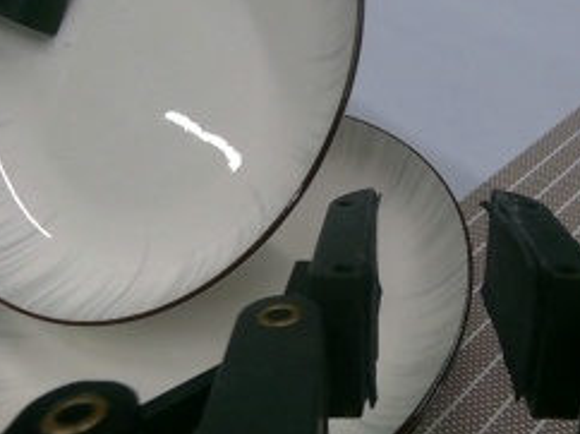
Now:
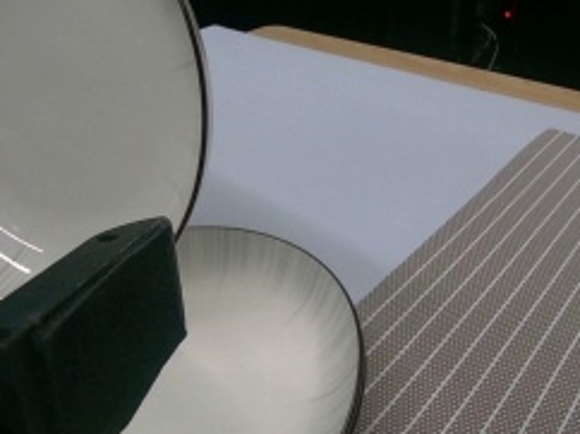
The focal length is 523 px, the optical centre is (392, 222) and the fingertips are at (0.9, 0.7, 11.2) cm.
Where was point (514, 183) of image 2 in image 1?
out of view
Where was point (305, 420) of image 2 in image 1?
[404, 318]
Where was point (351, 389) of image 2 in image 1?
[456, 291]
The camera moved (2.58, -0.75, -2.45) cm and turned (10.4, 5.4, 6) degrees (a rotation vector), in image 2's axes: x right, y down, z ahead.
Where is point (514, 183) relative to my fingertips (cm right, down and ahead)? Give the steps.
Match in image 1: out of view, so can't triangulate
Depth by eye ≈ 35.7 cm
Right of the camera = (x - centre x) · depth / focal length = (514 - 392) · 35.7 / 523 = 8.3 cm
Down from the camera = (y - centre y) · depth / focal length = (183 - 222) · 35.7 / 523 = -2.7 cm
Offset = (right, down, depth) - fingertips = (8.3, -2.7, 35.7) - (0.9, 0.7, 11.2) = (7.4, -3.4, 24.5) cm
Between the fingers? no
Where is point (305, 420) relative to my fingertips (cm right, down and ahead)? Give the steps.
Match in image 1: (404, 318)
Lens distortion: small
Without the rotation = (404, 318) rotated by (-10.4, -5.4, -6) degrees = (370, 422)
Shift in x = 370 - 305 = 65 px
Pixels from centre = 370 - 392 = -22 px
Depth = (focal length · move right - pixels from centre · move ahead) / shift = (523 · 2.58 - (-22) · (-2.45)) / 65 = (1349.34 - 53.9) / 65 = 1295.44 / 65 = 19.9 cm
Right of the camera = (x - centre x) · depth / focal length = (305 - 392) · 19.9 / 523 = -3.3 cm
Down from the camera = (y - centre y) · depth / focal length = (420 - 222) · 19.9 / 523 = 7.5 cm
Offset = (right, down, depth) - fingertips = (-3.3, 7.5, 19.9) - (0.9, 0.7, 11.2) = (-4.2, 6.8, 8.7) cm
Between the fingers? no
